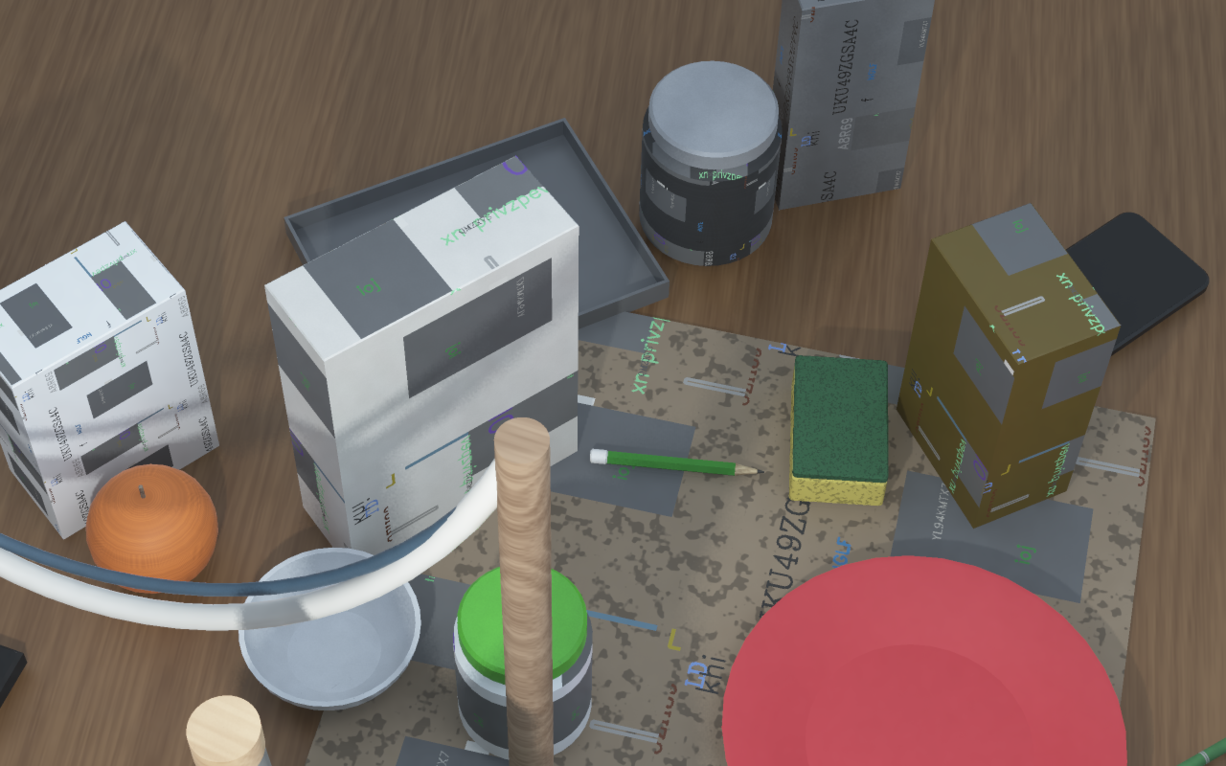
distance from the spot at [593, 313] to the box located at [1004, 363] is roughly 1.0 feet
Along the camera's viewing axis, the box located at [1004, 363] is 4.0 feet out.
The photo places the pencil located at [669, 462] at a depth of 4.4 feet.
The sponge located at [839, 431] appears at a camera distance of 4.4 feet.
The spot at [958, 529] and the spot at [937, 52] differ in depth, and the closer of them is the spot at [958, 529].
